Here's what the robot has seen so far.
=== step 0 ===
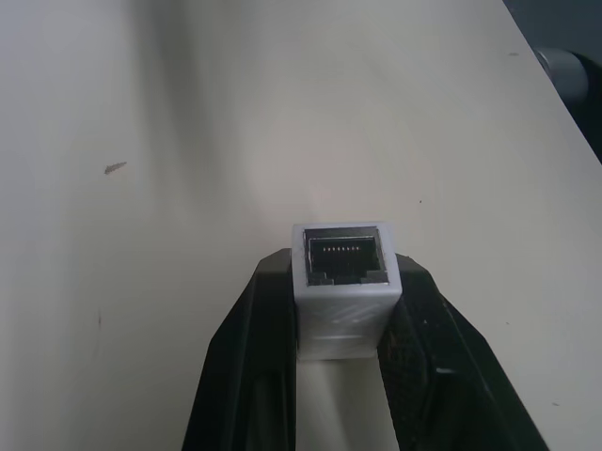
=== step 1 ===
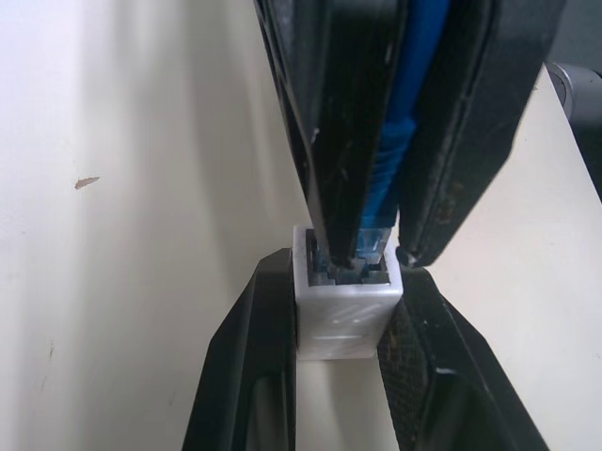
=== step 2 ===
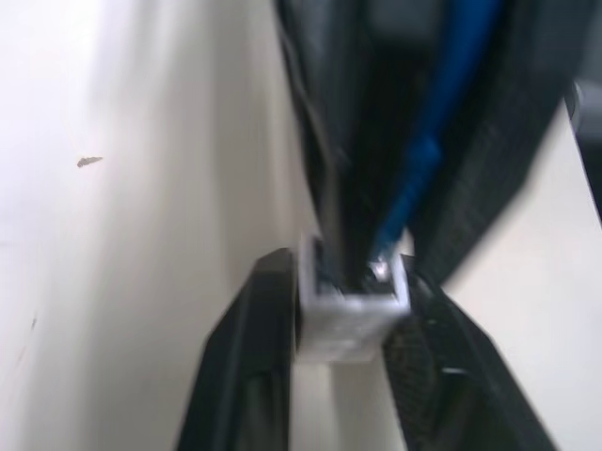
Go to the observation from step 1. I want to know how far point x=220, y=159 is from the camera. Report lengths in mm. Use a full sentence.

From the lens, point x=220, y=159 is about 118 mm away.

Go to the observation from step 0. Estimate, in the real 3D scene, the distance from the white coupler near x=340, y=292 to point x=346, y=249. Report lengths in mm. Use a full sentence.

The estimated distance from point x=346, y=249 to the white coupler near x=340, y=292 is 12 mm.

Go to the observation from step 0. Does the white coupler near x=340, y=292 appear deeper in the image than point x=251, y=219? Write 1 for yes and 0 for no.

0

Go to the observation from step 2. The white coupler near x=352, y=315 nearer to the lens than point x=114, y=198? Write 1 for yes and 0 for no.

1

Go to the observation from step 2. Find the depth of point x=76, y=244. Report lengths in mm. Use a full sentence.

Point x=76, y=244 sits 104 mm from the camera.

